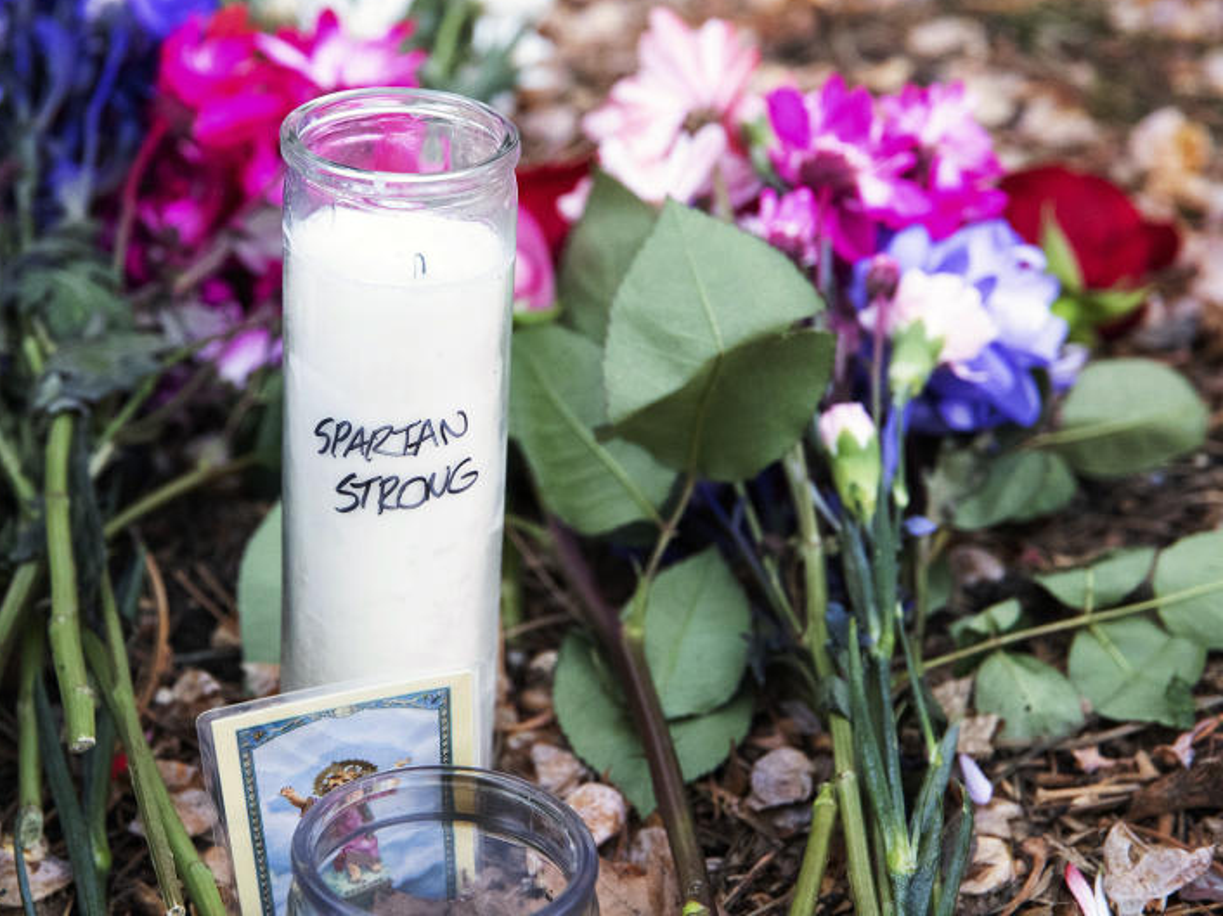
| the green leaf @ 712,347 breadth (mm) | 60 |
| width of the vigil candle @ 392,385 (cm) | 5.6 |
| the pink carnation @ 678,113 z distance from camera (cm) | 75.8 |
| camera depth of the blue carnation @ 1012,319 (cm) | 69.7 |
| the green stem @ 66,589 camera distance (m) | 0.648 |
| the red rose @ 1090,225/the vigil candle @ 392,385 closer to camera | vigil candle |
